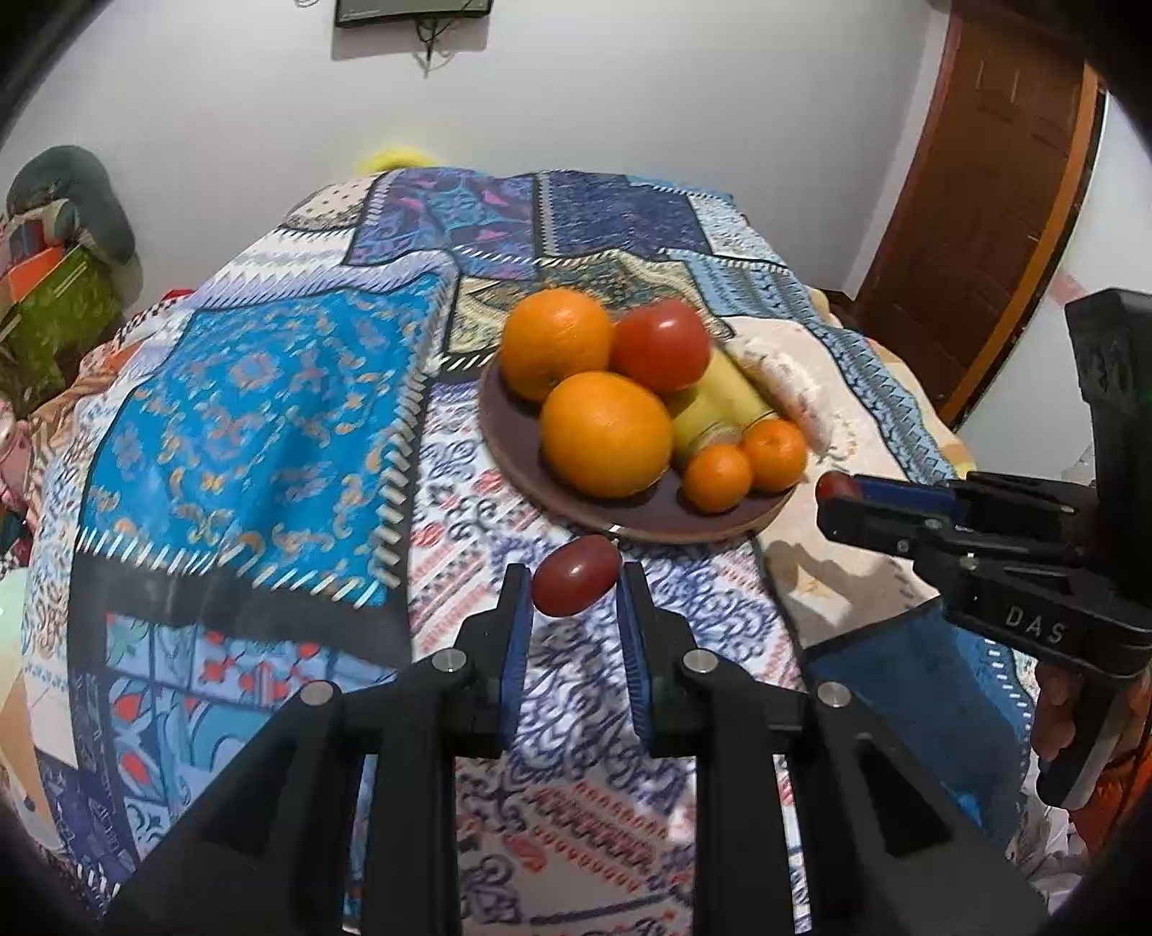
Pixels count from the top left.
(1) Towing the small dark red fruit at (577, 573) and the red tomato at (662, 345) away from the lens together, is the small dark red fruit at (577, 573) the trailing one?
a) no b) yes
Solution: b) yes
(2) For an observer way out past the red tomato at (662, 345) and the small dark red fruit at (577, 573), facing the camera, which would be the foreground object, the small dark red fruit at (577, 573) or the red tomato at (662, 345)?
a) the red tomato b) the small dark red fruit
Solution: a) the red tomato
